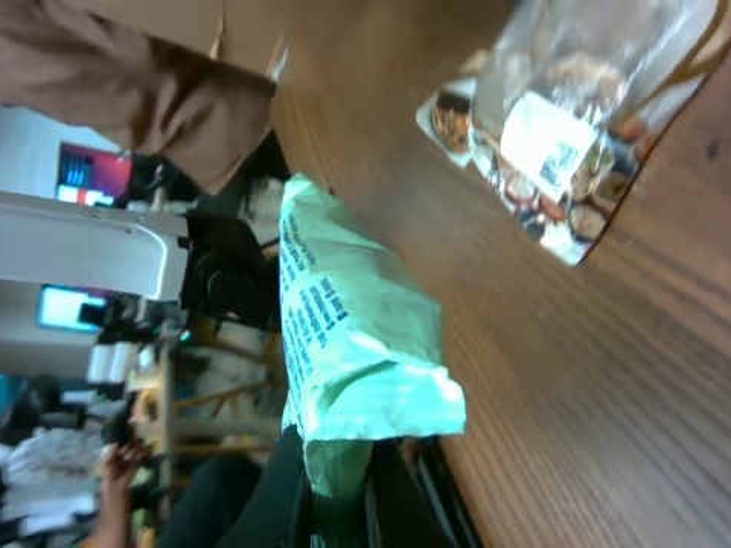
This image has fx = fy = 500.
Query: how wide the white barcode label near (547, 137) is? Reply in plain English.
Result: That'd be about 38 millimetres.
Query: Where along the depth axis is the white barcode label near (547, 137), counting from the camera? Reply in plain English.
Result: I'd estimate 263 millimetres.
